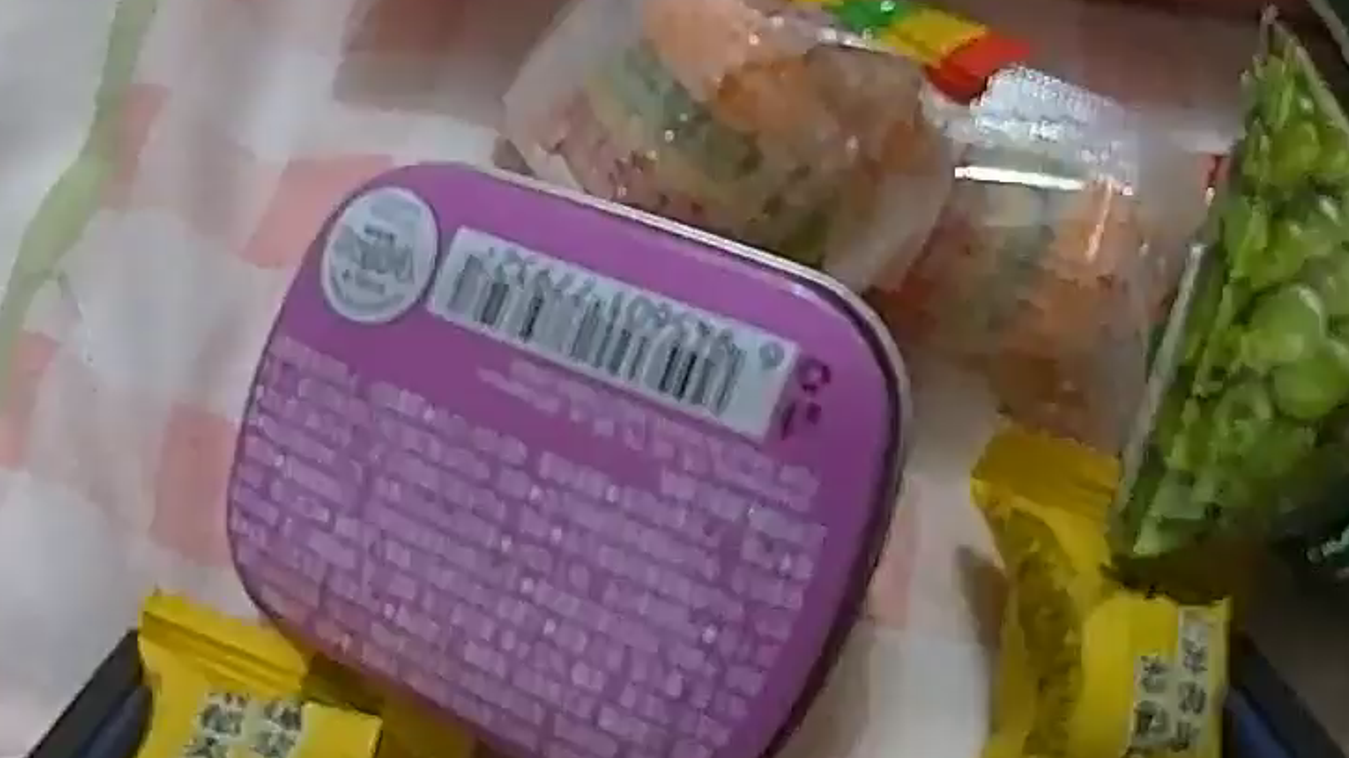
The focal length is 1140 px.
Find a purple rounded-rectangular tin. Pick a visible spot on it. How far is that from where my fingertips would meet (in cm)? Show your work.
Where the fingertips would meet: pixel (684, 619), depth ≈ 13.1 cm
Purple rounded-rectangular tin: pixel (562, 463), depth ≈ 9.1 cm
Forward = object depth - fingertip depth = 9.1 - 13.1 = -4.0 cm
Right of the fingertips ≈ -1.0 cm
Down from the fingertips ≈ -2.3 cm
Straight-line distance = √(forward² + right² + down²) = √((-4.0)² + (-1.0)² + (-2.3)²) = 4.7 cm
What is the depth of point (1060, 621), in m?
0.090
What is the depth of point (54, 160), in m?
0.130
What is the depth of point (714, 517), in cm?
8.7
